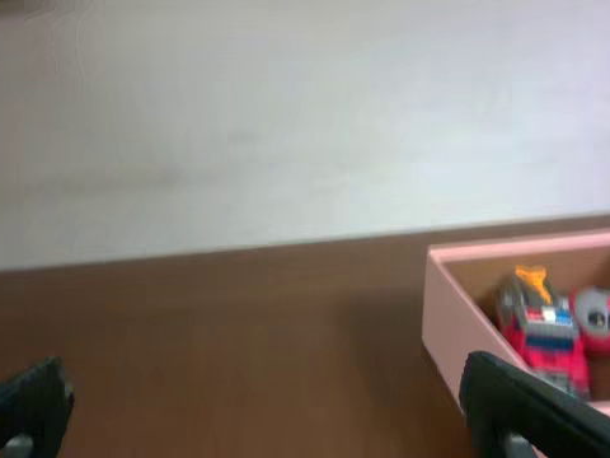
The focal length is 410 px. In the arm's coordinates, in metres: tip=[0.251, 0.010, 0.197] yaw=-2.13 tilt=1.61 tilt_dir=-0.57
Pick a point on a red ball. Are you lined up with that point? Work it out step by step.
Red ball: at (608, 322)
Spot straight below the gripper: below the image
Offset right in the image ≈ 0.274 m
Offset up in the image ≈ 0.210 m
Image right, in the arm's axes = (cos(yaw), sin(yaw)) = (cos(-2.13), sin(-2.13)) = (-0.531, -0.848)
Image up, in the arm's axes = (-sin(yaw), cos(yaw)) = (0.848, -0.531)
Move = offset right × image right + offset up × image up = 0.274 × (-0.531, -0.848) + 0.210 × (0.848, -0.531) = (0.033, -0.344) m
New position = tip + move = (0.251, 0.010) + (0.033, -0.344) = (0.284, -0.334) m
Distance to move = √(0.033² + (-0.344)²) = 0.346 m
Lined up (within 0.02 m)? 0.346 ≥ 0.02, so no
